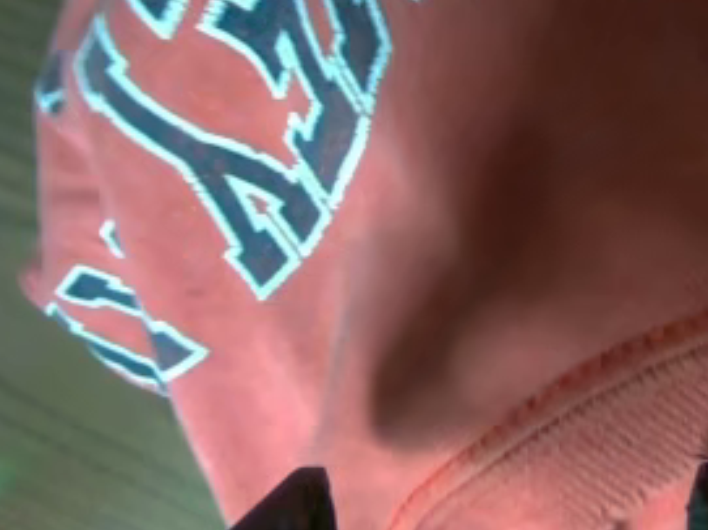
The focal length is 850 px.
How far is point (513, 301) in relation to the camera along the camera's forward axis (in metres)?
0.097

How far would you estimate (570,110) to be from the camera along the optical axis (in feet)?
0.292

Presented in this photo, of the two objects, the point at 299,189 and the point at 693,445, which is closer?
the point at 693,445

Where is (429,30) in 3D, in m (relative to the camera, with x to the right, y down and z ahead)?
(0.009, -0.027, 0.096)

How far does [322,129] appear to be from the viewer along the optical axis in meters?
0.114

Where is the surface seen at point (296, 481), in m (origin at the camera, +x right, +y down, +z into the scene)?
(-0.005, 0.022, 0.090)

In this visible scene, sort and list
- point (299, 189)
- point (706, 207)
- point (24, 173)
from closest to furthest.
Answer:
point (706, 207) → point (299, 189) → point (24, 173)

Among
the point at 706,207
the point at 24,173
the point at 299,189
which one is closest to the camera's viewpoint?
the point at 706,207

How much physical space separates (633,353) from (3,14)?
0.172m

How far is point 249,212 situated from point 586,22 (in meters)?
0.060

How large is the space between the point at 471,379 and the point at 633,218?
2.8 centimetres

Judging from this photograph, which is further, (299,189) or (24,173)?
(24,173)

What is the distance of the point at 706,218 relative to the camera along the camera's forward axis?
8.5cm

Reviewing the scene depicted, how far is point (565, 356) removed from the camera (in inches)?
3.76

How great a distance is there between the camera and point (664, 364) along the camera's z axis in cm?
8.8

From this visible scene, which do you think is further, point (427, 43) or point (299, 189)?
point (299, 189)

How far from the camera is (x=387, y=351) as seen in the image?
0.108 meters

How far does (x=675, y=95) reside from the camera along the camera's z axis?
0.084m

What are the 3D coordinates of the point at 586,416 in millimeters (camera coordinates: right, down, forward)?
(26, 17, 94)

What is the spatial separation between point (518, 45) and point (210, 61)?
1.88 inches

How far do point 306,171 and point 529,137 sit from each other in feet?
0.123

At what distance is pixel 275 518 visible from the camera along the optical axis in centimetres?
8.2

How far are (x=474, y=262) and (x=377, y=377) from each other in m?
0.022
